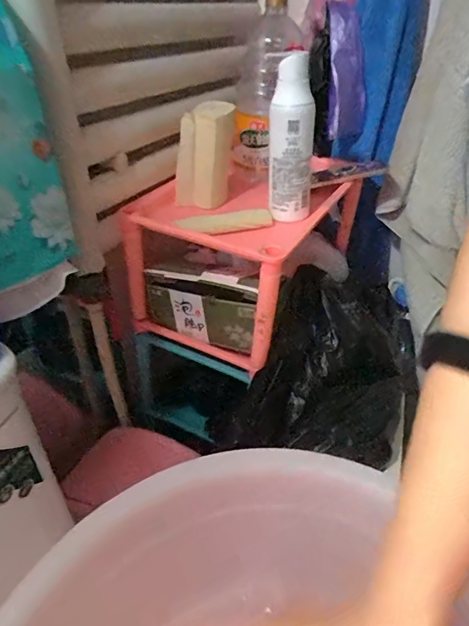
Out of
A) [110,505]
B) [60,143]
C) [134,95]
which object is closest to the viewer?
[110,505]

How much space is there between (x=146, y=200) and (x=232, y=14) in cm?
48.6

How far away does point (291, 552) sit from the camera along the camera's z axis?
1.469 feet

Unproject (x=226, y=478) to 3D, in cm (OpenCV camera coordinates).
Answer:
(-0.7, 16.0, 42.7)

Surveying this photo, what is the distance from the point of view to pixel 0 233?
0.439 m

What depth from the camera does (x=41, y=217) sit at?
1.541ft

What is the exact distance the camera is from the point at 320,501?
0.431 m

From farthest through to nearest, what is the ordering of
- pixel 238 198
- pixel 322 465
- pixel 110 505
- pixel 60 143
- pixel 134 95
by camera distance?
pixel 238 198 > pixel 134 95 > pixel 60 143 > pixel 322 465 > pixel 110 505

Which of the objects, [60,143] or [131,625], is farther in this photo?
[60,143]

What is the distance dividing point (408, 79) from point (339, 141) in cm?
18.3

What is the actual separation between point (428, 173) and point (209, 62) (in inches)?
17.76

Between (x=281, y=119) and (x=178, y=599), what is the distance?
58.8 centimetres

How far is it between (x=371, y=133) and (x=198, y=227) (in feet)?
1.553

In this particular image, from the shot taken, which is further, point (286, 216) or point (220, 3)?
point (220, 3)

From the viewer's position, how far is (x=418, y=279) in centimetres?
94.4

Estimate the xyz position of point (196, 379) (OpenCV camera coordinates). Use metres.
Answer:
(-0.075, 0.128, 0.856)

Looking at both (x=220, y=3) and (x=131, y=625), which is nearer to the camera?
(x=131, y=625)

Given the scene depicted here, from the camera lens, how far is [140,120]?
67.5 centimetres

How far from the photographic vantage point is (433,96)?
0.778 metres

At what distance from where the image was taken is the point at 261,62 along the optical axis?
839mm

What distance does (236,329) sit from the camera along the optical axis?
68.9cm

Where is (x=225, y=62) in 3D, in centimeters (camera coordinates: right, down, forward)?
(-1.7, -47.3, 83.4)

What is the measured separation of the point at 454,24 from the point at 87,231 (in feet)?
2.316
